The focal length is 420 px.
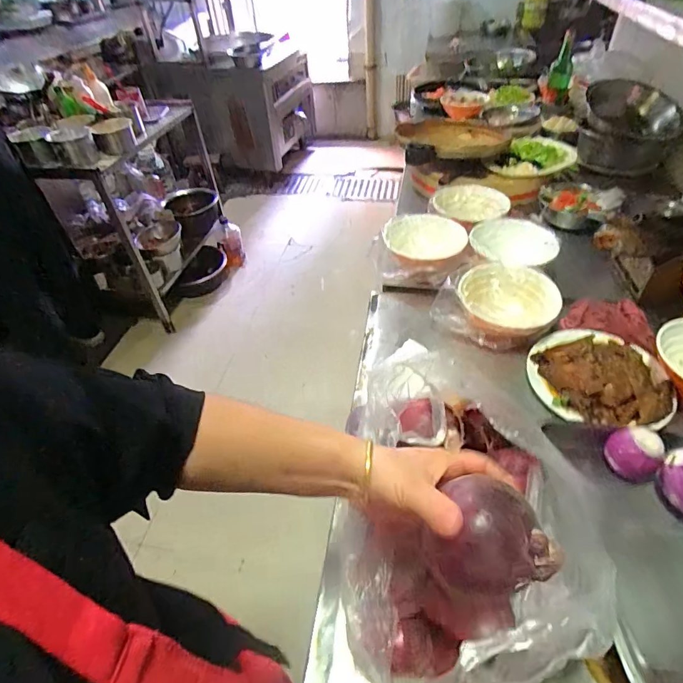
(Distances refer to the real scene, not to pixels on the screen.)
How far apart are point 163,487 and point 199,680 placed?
17.8 centimetres

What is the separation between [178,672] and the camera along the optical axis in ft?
0.808

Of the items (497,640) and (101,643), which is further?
(497,640)

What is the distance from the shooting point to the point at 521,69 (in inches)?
80.65

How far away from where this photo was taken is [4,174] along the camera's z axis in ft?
5.214

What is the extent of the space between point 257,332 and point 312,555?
4.220ft

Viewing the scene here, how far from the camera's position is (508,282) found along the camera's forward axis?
0.869 m

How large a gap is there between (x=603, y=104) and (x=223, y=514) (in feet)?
5.770

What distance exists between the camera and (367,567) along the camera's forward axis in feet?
1.480

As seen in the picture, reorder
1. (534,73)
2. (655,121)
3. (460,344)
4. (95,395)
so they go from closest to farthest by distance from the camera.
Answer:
1. (95,395)
2. (460,344)
3. (655,121)
4. (534,73)

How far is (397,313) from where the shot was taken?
91.5 centimetres

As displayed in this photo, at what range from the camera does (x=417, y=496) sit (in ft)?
1.067

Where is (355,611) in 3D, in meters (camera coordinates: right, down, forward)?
(0.015, 0.272, 0.425)

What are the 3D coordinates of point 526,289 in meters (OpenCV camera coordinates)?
(0.375, -0.105, 0.861)

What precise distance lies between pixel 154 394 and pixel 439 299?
616mm

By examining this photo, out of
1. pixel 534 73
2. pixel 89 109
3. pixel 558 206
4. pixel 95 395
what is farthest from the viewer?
pixel 534 73

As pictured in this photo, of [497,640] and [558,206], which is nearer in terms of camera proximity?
[497,640]

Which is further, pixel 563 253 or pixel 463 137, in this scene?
pixel 463 137

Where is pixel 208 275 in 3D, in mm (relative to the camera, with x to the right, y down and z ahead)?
(-688, -344, 2195)

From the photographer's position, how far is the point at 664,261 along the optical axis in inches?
32.62

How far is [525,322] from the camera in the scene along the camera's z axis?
744 millimetres

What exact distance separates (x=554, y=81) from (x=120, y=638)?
208.0 cm

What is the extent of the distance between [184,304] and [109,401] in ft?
6.552
